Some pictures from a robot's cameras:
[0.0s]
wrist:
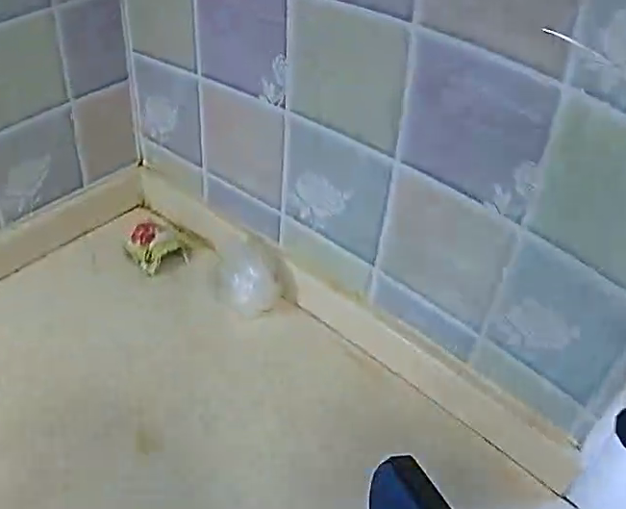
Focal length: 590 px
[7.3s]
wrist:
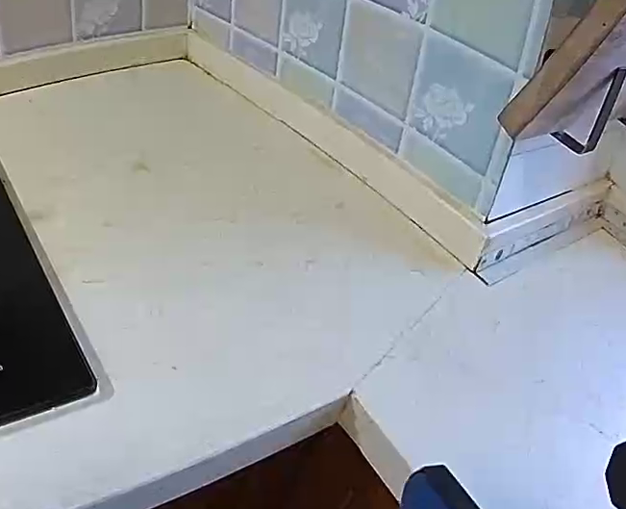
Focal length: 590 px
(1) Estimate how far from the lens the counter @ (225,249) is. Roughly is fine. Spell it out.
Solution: Nineteen inches.
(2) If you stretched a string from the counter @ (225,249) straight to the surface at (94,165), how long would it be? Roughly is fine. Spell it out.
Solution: Seven inches.
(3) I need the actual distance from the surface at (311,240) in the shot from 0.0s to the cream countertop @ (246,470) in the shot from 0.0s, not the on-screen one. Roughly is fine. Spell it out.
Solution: Eight inches.
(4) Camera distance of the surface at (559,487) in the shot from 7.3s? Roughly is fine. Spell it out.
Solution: Fourteen inches.
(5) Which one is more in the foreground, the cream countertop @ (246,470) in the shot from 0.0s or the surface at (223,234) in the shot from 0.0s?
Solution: The cream countertop @ (246,470) in the shot from 0.0s.
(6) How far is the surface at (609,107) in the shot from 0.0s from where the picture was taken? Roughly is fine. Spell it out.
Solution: Eleven inches.
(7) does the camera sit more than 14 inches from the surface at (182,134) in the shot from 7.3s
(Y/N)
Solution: Y.
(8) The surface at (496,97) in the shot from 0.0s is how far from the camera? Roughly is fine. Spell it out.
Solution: Thirteen inches.
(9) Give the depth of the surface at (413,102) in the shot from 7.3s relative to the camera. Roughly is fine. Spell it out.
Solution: Twenty-one inches.
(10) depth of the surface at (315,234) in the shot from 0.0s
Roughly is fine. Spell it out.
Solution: Nineteen inches.
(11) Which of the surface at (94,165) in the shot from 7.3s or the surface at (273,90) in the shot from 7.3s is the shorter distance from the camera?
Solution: The surface at (94,165) in the shot from 7.3s.
